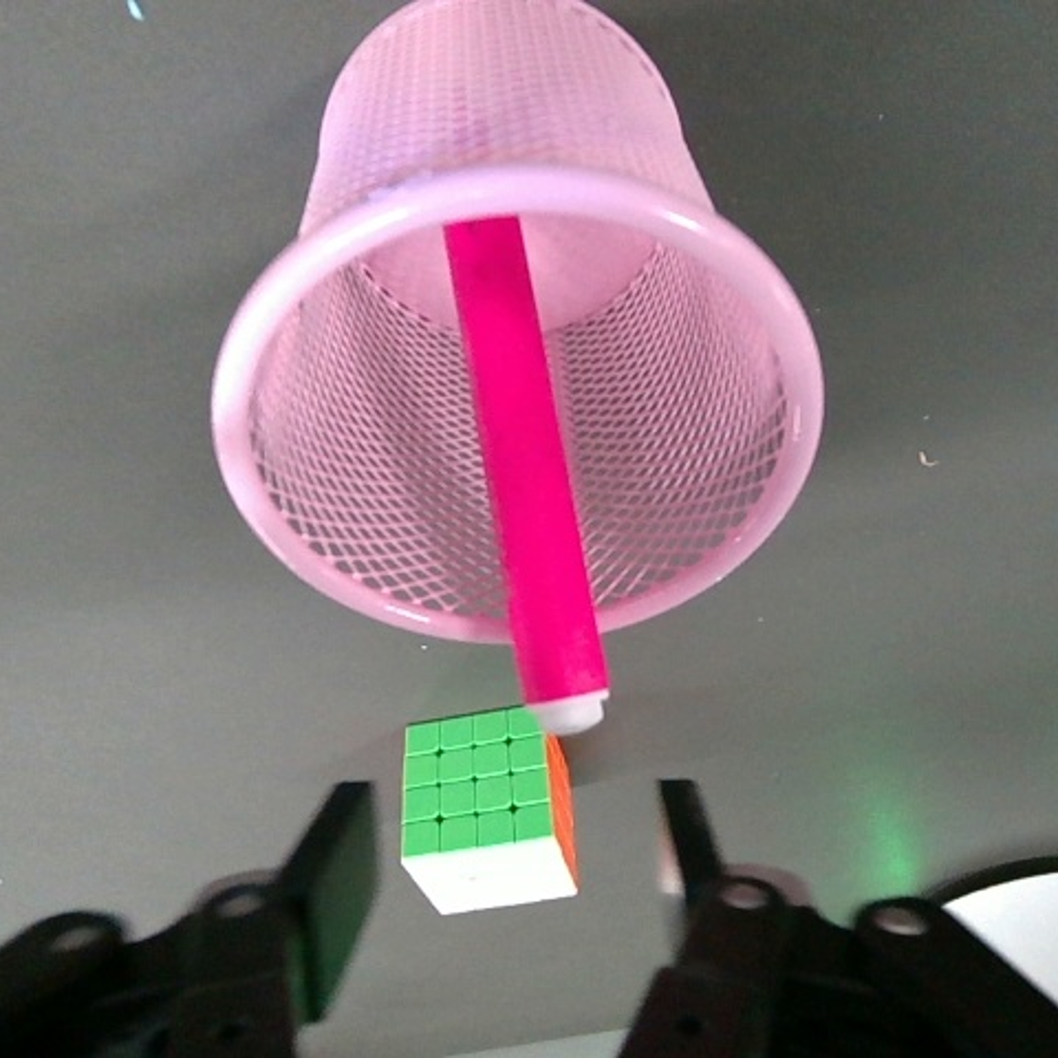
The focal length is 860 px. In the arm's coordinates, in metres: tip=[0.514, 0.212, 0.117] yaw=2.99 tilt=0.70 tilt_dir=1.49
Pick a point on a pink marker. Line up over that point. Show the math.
Pink marker: pixel (560, 666)
Spot straight below the gripper: (506, 448)
Error right in the image ≈ 0.009 m
Error up in the image ≈ 0.044 m, after correcting for the viewing angle (in raw pixels, the point is below the landing spot)
Image right, in the arm's axes = (cos(yaw), sin(yaw)) = (cos(2.99), sin(2.99)) = (-0.989, 0.151)
Image up, in the arm's axes = (-sin(yaw), cos(yaw)) = (-0.151, -0.989)
Move = error right × image right + error up × image up = 0.009 × (-0.989, 0.151) + 0.044 × (-0.151, -0.989) = (-0.016, -0.042) m
Goal = tip + move = (0.514, 0.212) + (-0.016, -0.042) = (0.498, 0.170) m
Length of the move = √((-0.016)² + (-0.042)²) = 0.045 m
Lined up before moving (within 0.02 m)? 0.045 ≥ 0.02, so no
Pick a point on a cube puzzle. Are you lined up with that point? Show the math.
Cube puzzle: pixel (488, 805)
Spot straight below the gripper: (506, 448)
Error right in the image ≈ -0.018 m
Error up in the image ≈ -0.145 m
Image right, in the arm's axes = (cos(yaw), sin(yaw)) = (cos(2.99), sin(2.99)) = (-0.989, 0.151)
Image up, in the arm's axes = (-sin(yaw), cos(yaw)) = (-0.151, -0.989)
Move = error right × image right + error up × image up = -0.018 × (-0.989, 0.151) + (-0.145) × (-0.151, -0.989) = (0.040, 0.141) m
Goal = tip + move = (0.514, 0.212) + (0.040, 0.141) = (0.554, 0.353) m
Length of the move = √(0.040² + 0.141²) = 0.147 m
Lined up (within 0.02 m)? 0.147 ≥ 0.02, so no
